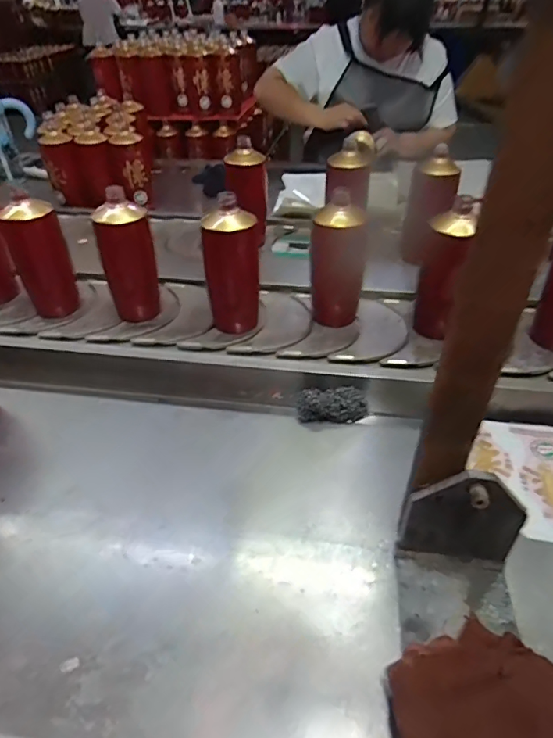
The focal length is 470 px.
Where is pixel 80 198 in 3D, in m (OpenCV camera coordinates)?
(-0.465, -0.406, 1.106)

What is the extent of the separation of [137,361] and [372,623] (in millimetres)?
468

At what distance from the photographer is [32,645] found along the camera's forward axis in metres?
0.41

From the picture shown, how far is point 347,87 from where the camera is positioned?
1.24 m

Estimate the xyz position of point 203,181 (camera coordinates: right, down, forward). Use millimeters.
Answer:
(-200, -511, 1272)

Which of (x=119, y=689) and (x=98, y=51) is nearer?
(x=119, y=689)

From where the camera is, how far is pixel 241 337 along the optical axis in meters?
0.72

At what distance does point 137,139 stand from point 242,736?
111.6cm

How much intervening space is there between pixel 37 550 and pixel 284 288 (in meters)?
0.54

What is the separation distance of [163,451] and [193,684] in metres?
0.27

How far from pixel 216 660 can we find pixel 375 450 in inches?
11.69

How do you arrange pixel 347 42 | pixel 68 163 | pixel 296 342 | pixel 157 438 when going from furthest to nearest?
pixel 347 42
pixel 68 163
pixel 296 342
pixel 157 438

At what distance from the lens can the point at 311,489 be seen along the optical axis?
559 mm

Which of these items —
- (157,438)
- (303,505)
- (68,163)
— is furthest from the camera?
(68,163)

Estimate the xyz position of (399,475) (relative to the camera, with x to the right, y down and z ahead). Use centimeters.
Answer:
(14.6, 12.6, 55.1)

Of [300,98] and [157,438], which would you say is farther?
[300,98]

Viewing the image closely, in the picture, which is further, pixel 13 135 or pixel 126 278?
pixel 13 135

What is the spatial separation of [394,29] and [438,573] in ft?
3.90

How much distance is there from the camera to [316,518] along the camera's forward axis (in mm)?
517

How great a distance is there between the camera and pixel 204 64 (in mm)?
1330

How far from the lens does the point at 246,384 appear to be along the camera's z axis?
676 mm

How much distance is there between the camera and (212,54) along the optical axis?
134.7cm

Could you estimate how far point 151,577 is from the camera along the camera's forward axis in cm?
45.2
